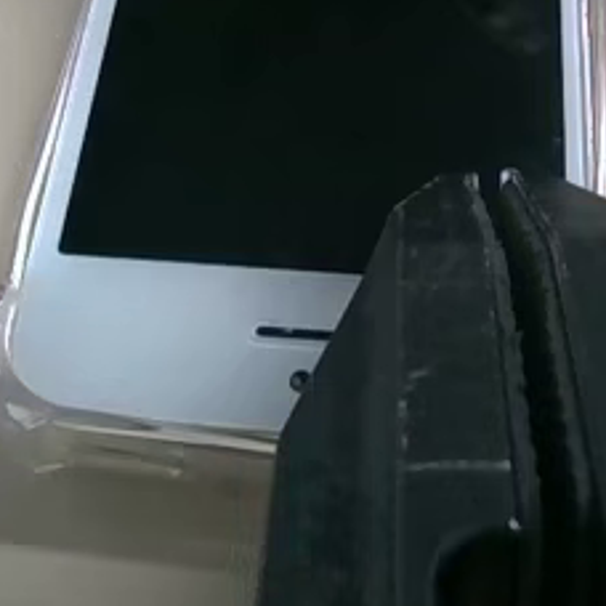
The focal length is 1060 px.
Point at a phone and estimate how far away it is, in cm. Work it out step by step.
Pixel: (338, 14)
Opposite edges: (78, 39), (601, 60)
Apparent size = sqrt((601 - 78)^2 + (60 - 39)^2) = 523 px
Physical size: about 6.1 cm
Distance from the camera = focal length * physical size / apparent size = 1060 * 6.1 / 523 = 12.4 cm
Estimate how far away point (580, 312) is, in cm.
7.0
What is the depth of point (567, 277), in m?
0.07
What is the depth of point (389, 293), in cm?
7.7
